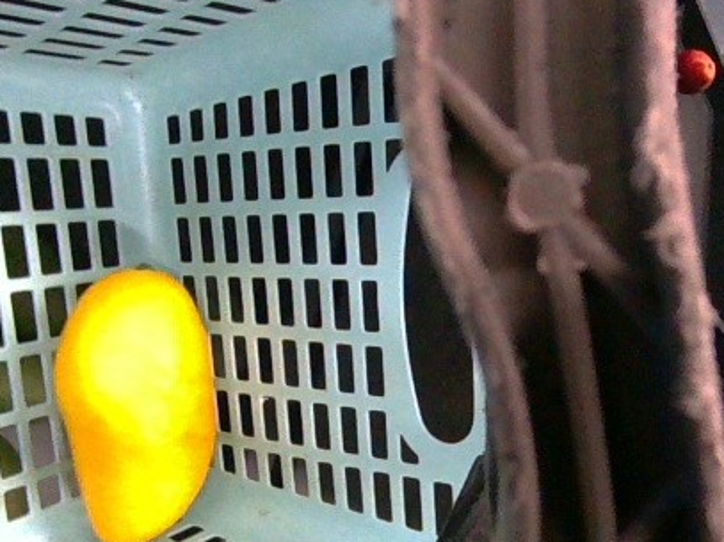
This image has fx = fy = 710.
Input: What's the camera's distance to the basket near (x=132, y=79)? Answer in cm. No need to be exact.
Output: roughly 30 cm
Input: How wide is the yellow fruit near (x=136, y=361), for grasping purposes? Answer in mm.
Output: roughly 60 mm
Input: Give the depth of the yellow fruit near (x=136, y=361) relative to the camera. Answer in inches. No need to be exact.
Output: roughly 11 in
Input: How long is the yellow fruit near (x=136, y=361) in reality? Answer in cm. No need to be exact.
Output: roughly 11 cm
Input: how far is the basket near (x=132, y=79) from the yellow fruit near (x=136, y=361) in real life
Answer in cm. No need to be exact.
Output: roughly 12 cm
